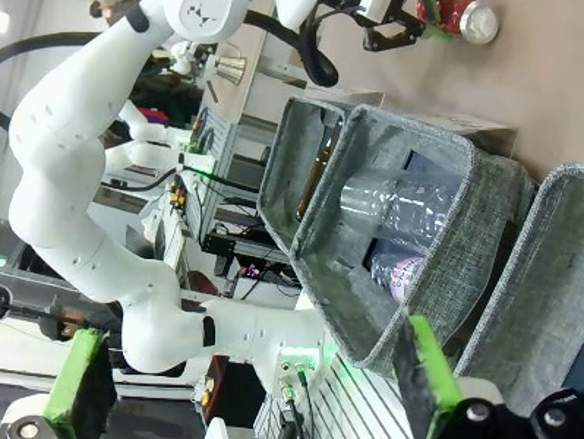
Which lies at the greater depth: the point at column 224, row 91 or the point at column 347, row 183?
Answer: The point at column 224, row 91.
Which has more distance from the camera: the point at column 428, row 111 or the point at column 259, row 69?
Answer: The point at column 259, row 69.
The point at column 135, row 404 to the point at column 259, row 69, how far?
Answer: 2.83 m.
